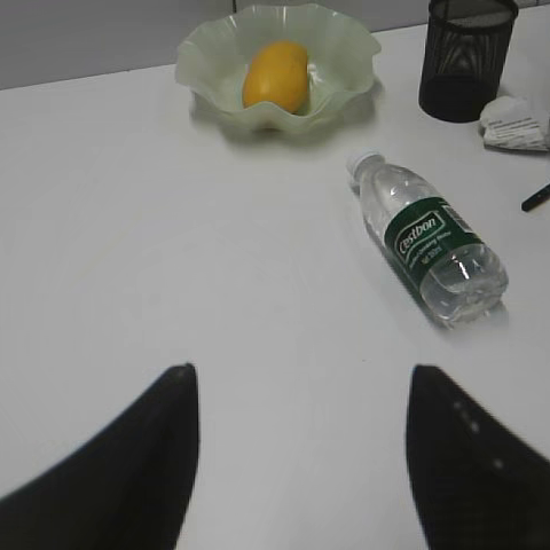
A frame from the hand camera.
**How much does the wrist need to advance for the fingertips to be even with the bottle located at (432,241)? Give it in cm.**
28.1 cm ahead.

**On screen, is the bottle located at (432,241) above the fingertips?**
Yes.

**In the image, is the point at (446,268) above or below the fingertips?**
The point at (446,268) appears above the fingertips in the image.

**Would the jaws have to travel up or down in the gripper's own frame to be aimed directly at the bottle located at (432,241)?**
It's down in the gripper's frame.

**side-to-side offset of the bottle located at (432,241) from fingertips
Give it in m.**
Approximately 0.099 m right.

